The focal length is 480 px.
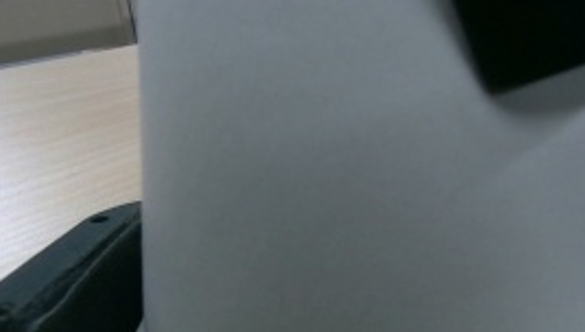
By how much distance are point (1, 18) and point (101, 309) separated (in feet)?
5.557

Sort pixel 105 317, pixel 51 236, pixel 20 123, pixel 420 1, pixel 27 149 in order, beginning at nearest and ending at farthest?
pixel 420 1, pixel 105 317, pixel 51 236, pixel 27 149, pixel 20 123

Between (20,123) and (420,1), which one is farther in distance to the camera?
(20,123)

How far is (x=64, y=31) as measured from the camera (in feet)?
5.265

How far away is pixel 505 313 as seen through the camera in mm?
50

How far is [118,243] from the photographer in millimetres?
78

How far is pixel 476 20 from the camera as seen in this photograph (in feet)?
0.158

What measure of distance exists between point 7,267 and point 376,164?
23.1 cm

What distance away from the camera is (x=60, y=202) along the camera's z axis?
276 mm

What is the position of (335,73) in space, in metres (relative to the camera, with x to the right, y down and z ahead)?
(0.005, -0.010, 0.050)

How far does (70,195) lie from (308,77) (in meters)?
0.263

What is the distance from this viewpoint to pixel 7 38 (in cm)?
152.4

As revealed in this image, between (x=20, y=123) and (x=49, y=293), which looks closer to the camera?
(x=49, y=293)

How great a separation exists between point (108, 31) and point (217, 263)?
70.13 inches

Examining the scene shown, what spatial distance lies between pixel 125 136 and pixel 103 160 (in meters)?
0.035

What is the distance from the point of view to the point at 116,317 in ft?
0.252

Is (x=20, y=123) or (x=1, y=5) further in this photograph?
(x=1, y=5)

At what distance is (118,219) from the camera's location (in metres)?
0.084

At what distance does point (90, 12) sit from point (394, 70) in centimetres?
176.9

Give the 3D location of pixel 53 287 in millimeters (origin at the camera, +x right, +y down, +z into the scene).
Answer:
(-31, 16, 67)

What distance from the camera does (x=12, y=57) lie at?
5.088ft

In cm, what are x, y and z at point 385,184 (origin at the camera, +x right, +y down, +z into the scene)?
(1.0, 0.2, 5.0)

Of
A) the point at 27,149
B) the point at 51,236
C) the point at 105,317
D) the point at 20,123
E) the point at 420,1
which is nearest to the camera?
the point at 420,1
